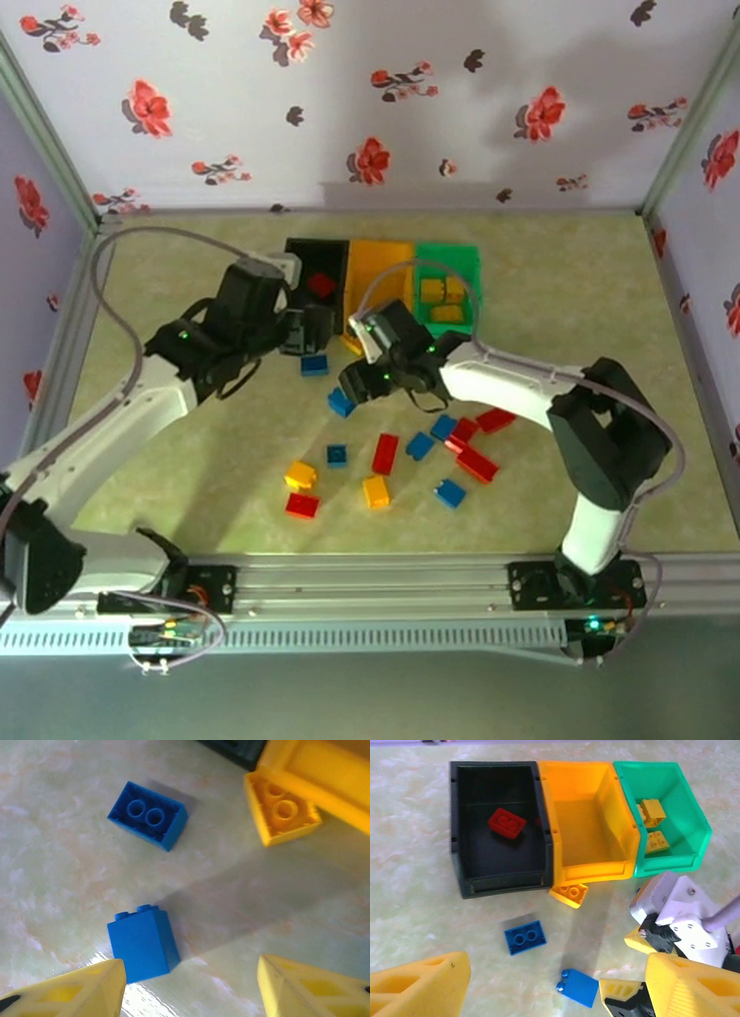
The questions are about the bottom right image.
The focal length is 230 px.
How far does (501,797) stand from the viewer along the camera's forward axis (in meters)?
0.372

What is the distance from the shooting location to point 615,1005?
18.3cm

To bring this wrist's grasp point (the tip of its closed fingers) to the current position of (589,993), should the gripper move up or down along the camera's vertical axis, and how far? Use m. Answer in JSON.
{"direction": "down", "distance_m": 0.107}

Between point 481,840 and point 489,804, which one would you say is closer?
point 481,840

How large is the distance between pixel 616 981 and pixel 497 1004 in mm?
156

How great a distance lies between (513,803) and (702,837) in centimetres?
30.6

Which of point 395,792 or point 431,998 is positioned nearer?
point 431,998

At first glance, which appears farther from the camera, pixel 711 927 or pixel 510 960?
pixel 510 960

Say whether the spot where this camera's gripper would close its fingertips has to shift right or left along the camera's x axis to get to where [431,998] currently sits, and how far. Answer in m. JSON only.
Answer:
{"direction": "left", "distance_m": 0.038}

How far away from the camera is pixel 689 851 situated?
0.368m

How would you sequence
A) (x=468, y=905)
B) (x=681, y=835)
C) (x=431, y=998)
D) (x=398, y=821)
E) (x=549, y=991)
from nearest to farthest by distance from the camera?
(x=431, y=998) → (x=549, y=991) → (x=468, y=905) → (x=398, y=821) → (x=681, y=835)

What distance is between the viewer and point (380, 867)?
1.026 feet

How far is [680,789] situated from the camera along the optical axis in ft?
1.217

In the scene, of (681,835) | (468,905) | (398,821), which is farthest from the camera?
(681,835)

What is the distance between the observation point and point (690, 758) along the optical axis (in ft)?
1.705

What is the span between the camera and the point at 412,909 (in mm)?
299

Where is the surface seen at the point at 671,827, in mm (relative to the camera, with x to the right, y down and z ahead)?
(205, -91, 400)

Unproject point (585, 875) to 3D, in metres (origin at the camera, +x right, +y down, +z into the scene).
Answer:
(0.042, -0.003, 0.319)

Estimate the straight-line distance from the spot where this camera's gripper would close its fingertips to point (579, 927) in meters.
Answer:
0.238

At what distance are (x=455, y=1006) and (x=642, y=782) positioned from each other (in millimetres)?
429

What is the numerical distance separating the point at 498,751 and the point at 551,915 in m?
0.329

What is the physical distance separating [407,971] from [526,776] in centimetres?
32.3

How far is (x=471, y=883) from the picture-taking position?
0.281 metres

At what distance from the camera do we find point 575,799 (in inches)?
16.06

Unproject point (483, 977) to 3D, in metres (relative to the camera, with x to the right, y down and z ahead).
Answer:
(-0.090, 0.125, 0.283)

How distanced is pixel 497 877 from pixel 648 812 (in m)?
0.278

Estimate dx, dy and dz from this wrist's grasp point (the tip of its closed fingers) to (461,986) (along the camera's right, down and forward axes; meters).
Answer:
(-0.037, 0.012, -0.008)
